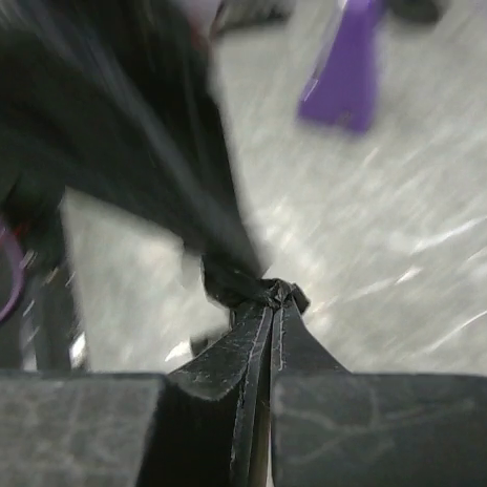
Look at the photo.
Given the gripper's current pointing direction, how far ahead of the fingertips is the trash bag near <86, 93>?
8 mm.
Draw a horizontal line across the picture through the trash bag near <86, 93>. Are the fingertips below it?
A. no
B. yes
B. yes
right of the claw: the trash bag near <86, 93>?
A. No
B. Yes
A. No
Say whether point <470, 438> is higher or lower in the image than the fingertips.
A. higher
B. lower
B. lower
